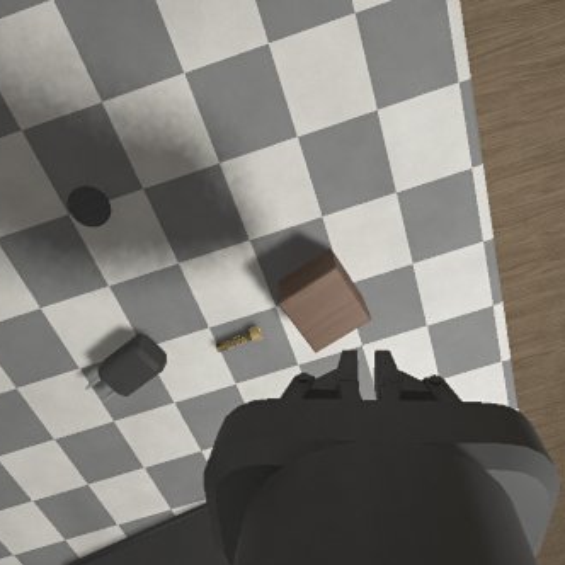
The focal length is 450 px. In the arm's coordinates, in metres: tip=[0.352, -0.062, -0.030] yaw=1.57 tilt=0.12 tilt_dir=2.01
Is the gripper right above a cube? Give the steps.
Cube: pixel (322, 302)
Spot straight below the gripper: (348, 306)
Gap right in the image ≈ -0.014 m
Gap up in the image ≈ 0.003 m
Image right, in the arm's axes = (cos(yaw), sin(yaw)) = (cos(1.57), sin(1.57)) = (0.001, 1.000)
Image up, in the arm's axes = (-sin(yaw), cos(yaw)) = (-1.000, 0.001)
Move = gap right × image right + gap up × image up = -0.014 × (0.001, 1.000) + 0.003 × (-1.000, 0.001) = (-0.003, -0.014) m
Target = tip + move = (0.352, -0.062) + (-0.003, -0.014) = (0.349, -0.076) m
Length of the move = √((-0.003)² + (-0.014)²) = 0.014 m
Lined up (within 0.02 m)? 0.014 < 0.02, so yes
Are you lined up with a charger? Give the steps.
Charger: pixel (131, 366)
Spot straight below the gripper: (348, 306)
Gap right in the image ≈ -0.126 m
Gap up in the image ≈ -0.042 m
Image right, in the arm's axes = (cos(yaw), sin(yaw)) = (cos(1.57), sin(1.57)) = (0.001, 1.000)
Image up, in the arm's axes = (-sin(yaw), cos(yaw)) = (-1.000, 0.001)
Move = gap right × image right + gap up × image up = -0.126 × (0.001, 1.000) + (-0.042) × (-1.000, 0.001) = (0.042, -0.126) m
Target = tip + move = (0.352, -0.062) + (0.042, -0.126) = (0.394, -0.188) m
Length of the move = √(0.042² + (-0.126)²) = 0.133 m
Lined up (within 0.02 m)? 0.133 ≥ 0.02, so no
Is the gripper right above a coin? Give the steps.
Coin: pixel (89, 206)
Spot straight below the gripper: (348, 306)
Gap right in the image ≈ -0.139 m
Gap up in the image ≈ 0.048 m
Image right, in the arm's axes = (cos(yaw), sin(yaw)) = (cos(1.57), sin(1.57)) = (0.001, 1.000)
Image up, in the arm's axes = (-sin(yaw), cos(yaw)) = (-1.000, 0.001)
Move = gap right × image right + gap up × image up = -0.139 × (0.001, 1.000) + 0.048 × (-1.000, 0.001) = (-0.048, -0.139) m
Target = tip + move = (0.352, -0.062) + (-0.048, -0.139) = (0.304, -0.201) m
Length of the move = √((-0.048)² + (-0.139)²) = 0.147 m
Lined up (within 0.02 m)? 0.147 ≥ 0.02, so no
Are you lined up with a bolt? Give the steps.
Bolt: pixel (240, 339)
Spot straight below the gripper: (348, 306)
Gap right in the image ≈ -0.063 m
Gap up in the image ≈ -0.034 m
Image right, in the arm's axes = (cos(yaw), sin(yaw)) = (cos(1.57), sin(1.57)) = (0.001, 1.000)
Image up, in the arm's axes = (-sin(yaw), cos(yaw)) = (-1.000, 0.001)
Move = gap right × image right + gap up × image up = -0.063 × (0.001, 1.000) + (-0.034) × (-1.000, 0.001) = (0.034, -0.063) m
Target = tip + move = (0.352, -0.062) + (0.034, -0.063) = (0.386, -0.125) m
Length of the move = √(0.034² + (-0.063)²) = 0.072 m
Lined up (within 0.02 m)? 0.072 ≥ 0.02, so no
